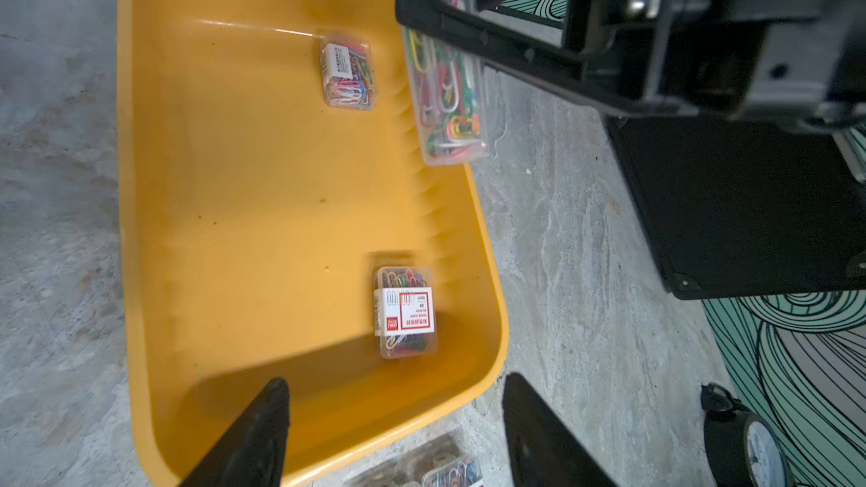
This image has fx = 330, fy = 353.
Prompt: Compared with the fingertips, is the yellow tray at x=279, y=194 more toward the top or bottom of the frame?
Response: Top

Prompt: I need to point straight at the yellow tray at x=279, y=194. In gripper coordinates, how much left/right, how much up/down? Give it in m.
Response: Left: 0.101 m; down: 0.037 m

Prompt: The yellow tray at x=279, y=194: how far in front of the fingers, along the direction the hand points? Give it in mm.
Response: 195 mm

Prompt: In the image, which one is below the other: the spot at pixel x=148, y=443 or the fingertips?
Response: The spot at pixel x=148, y=443

